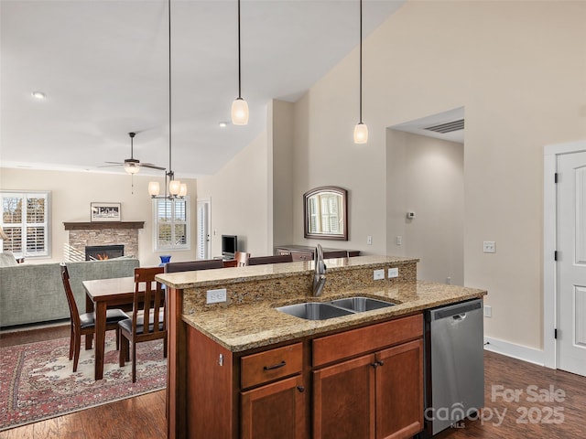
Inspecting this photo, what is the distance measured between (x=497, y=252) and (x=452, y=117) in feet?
5.58

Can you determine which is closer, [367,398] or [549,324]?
[367,398]

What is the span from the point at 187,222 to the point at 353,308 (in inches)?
367

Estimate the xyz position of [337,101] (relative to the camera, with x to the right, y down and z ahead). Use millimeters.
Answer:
(674, -1785, 5770)

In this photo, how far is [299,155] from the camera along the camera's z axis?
6477mm

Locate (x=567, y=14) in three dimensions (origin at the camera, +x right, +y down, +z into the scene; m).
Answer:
(2.42, -1.81, 3.35)

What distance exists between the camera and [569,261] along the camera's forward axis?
11.2 feet

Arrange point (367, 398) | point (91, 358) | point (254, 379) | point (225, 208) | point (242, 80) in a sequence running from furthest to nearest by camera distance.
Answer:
point (225, 208) → point (242, 80) → point (91, 358) → point (367, 398) → point (254, 379)

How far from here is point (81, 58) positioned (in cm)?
459

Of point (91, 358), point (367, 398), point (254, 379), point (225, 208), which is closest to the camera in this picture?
point (254, 379)

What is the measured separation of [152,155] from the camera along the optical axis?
26.2 feet

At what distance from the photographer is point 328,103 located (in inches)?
233

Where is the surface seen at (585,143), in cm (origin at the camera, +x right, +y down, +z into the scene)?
(251, -66, 326)

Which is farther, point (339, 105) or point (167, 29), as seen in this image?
point (339, 105)

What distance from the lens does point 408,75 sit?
476 centimetres

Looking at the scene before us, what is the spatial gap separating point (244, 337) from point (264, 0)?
3868 mm

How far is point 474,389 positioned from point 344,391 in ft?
3.75

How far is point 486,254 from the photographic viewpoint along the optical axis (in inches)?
158

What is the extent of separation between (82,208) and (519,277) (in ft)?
31.7

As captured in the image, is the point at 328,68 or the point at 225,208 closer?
the point at 328,68

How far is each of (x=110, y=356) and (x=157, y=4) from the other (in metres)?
3.60

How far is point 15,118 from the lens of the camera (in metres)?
5.84

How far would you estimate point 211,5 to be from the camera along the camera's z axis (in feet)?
13.4
